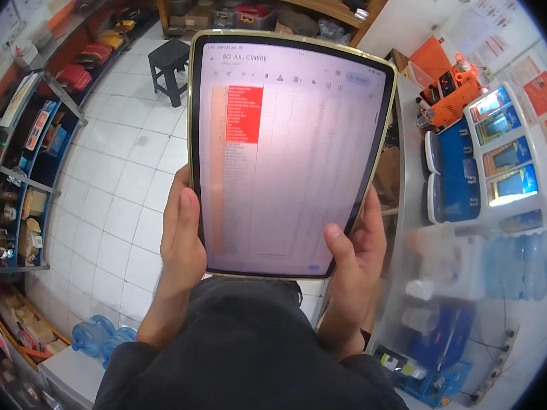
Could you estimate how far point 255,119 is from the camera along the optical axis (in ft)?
0.50

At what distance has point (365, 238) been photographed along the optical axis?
20.2 centimetres

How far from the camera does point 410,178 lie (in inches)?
35.48

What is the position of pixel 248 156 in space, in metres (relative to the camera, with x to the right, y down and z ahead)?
(-0.020, -0.040, 0.169)

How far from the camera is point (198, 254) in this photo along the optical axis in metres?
0.19

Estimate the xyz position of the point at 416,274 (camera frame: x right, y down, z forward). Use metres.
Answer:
(0.663, 0.325, 0.770)

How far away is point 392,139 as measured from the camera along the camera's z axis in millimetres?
1604

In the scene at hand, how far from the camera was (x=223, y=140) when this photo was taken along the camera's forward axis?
0.526ft

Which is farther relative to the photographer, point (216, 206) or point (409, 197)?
point (409, 197)

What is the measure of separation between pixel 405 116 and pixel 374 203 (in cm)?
117.7

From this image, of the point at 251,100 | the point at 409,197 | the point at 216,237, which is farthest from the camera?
the point at 409,197

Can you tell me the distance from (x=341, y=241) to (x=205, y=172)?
0.445 ft

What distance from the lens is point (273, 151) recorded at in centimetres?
16.8

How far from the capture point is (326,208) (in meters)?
0.20

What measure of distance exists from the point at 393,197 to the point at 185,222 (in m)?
1.59

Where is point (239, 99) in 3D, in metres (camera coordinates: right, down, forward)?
(-0.025, -0.080, 0.144)

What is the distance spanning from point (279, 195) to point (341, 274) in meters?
0.10

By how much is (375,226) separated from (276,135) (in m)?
0.13

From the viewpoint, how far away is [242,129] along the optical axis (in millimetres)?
156

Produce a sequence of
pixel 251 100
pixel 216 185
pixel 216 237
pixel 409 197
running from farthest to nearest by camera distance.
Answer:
pixel 409 197
pixel 216 237
pixel 216 185
pixel 251 100

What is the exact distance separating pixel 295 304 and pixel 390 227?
1.29m

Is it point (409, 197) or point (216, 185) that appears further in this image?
point (409, 197)
